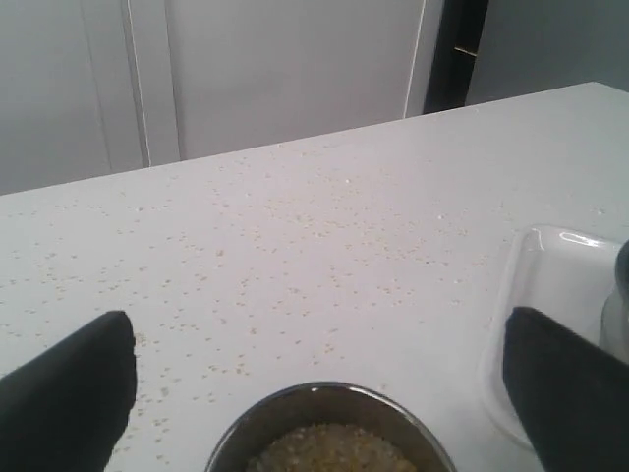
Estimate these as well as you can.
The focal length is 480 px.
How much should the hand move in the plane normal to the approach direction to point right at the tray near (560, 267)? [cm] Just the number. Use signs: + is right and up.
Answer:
(17, -8)
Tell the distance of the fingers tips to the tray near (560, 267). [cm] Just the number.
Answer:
27
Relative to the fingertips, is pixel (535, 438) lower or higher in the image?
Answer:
lower
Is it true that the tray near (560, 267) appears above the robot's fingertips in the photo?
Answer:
yes
